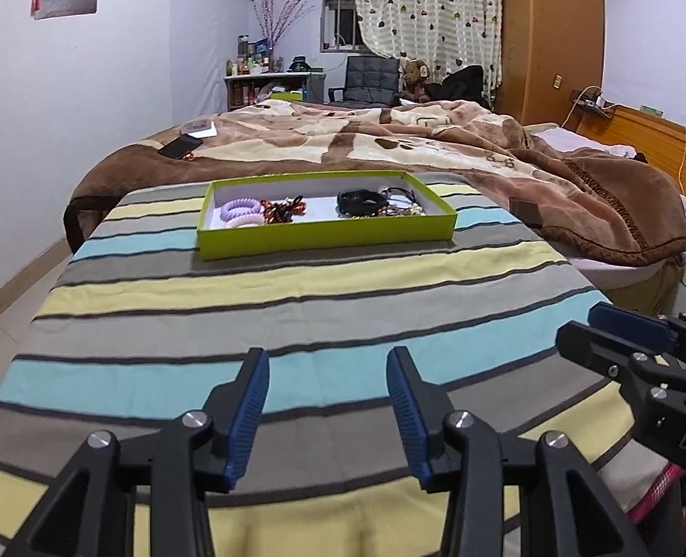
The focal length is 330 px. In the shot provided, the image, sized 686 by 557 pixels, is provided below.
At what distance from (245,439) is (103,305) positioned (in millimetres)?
246

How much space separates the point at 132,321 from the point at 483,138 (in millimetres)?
1364

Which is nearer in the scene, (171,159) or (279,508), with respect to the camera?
(279,508)

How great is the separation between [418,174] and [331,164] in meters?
0.303

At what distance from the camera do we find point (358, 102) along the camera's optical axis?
2.322 meters

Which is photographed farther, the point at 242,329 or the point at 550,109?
the point at 550,109

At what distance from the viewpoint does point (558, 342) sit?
13.6 centimetres

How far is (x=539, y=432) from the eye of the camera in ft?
0.539

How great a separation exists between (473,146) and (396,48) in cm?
174.8

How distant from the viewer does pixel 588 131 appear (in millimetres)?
1450

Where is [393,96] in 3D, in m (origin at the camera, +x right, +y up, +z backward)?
(0.414, 1.417, -2.303)

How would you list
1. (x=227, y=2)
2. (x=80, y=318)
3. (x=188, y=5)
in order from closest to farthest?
(x=80, y=318)
(x=188, y=5)
(x=227, y=2)

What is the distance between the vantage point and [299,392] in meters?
0.194

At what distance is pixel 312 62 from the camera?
95.52 inches

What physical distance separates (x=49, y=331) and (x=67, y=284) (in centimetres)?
7.3

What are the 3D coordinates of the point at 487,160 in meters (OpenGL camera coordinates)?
(0.475, 0.379, -0.963)

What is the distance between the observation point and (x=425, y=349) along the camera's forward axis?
23.2cm

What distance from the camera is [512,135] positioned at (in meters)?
1.209

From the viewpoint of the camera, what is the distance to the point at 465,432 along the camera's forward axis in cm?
7.4

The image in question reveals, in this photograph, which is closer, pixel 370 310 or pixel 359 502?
pixel 359 502

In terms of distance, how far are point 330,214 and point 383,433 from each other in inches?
11.18

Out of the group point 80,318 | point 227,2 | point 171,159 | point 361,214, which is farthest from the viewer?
point 227,2

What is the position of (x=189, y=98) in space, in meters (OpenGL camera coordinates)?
(-1.063, 1.258, -1.897)
